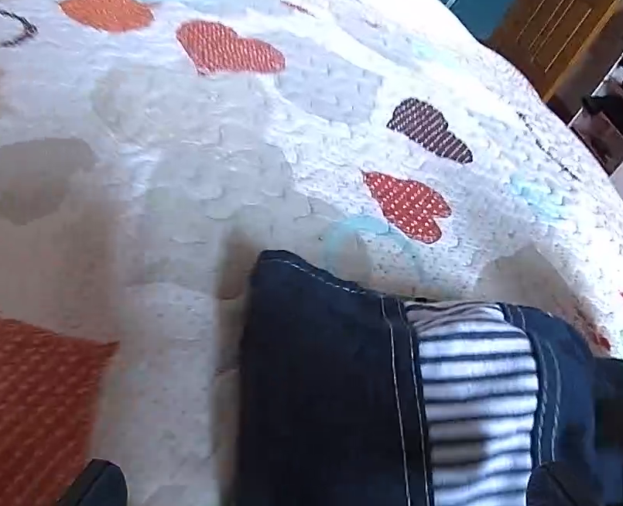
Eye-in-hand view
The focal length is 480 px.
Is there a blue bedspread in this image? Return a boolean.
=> False
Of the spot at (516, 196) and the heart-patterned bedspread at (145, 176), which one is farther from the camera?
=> The spot at (516, 196)
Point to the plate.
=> No plate in this image
